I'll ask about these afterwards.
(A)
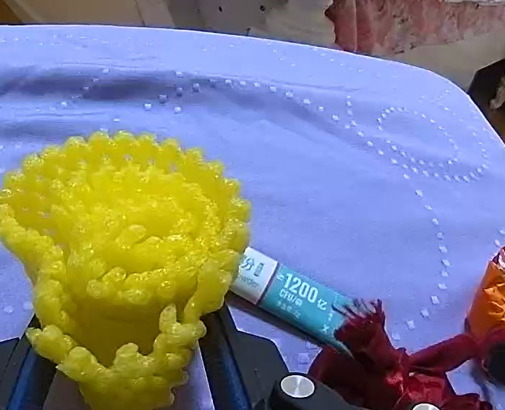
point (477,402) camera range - 12 cm
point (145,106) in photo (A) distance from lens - 22 cm
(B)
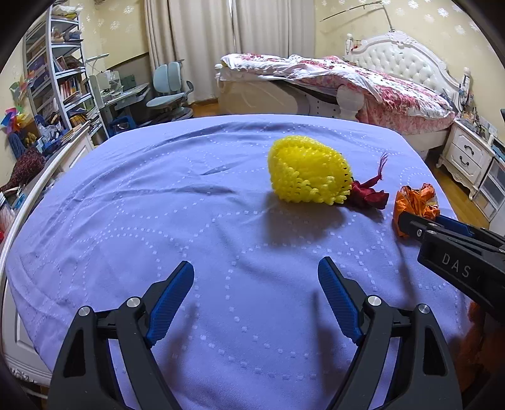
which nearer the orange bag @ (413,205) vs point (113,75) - the orange bag @ (413,205)
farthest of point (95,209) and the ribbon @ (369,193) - point (95,209)
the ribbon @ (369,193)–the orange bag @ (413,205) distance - 5 cm
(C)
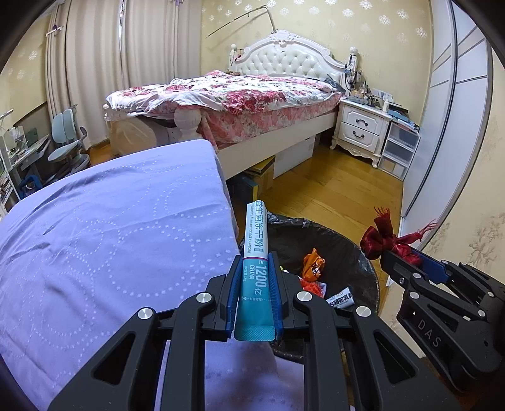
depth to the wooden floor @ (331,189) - 130 cm
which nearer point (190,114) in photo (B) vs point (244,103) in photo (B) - point (244,103) in photo (B)
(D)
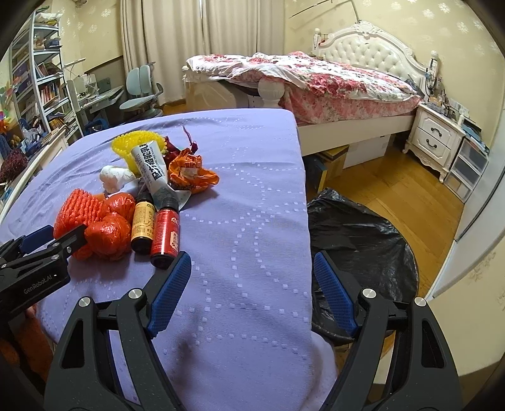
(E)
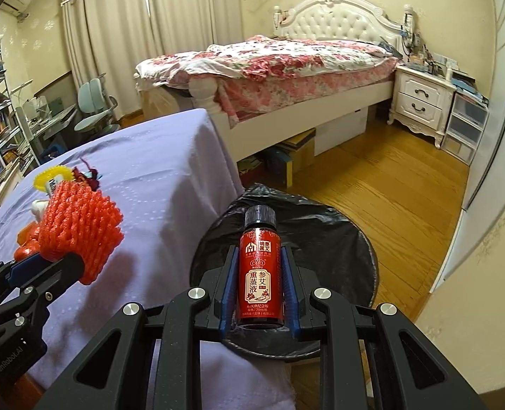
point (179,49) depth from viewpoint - 225 cm
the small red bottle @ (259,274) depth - 10 cm
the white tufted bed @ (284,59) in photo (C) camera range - 187 cm
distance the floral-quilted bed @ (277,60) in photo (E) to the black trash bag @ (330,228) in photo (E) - 71 cm
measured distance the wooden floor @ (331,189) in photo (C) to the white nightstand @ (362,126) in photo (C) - 83 cm
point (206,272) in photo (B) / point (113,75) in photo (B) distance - 263 cm
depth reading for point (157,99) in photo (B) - 175 cm
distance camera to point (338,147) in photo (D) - 99 cm
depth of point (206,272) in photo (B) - 14 cm
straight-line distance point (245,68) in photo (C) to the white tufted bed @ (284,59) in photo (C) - 67 cm
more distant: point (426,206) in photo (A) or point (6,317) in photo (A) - point (426,206) in photo (A)
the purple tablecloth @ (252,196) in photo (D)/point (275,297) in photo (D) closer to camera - point (275,297) in photo (D)
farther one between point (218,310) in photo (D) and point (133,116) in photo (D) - point (133,116) in photo (D)
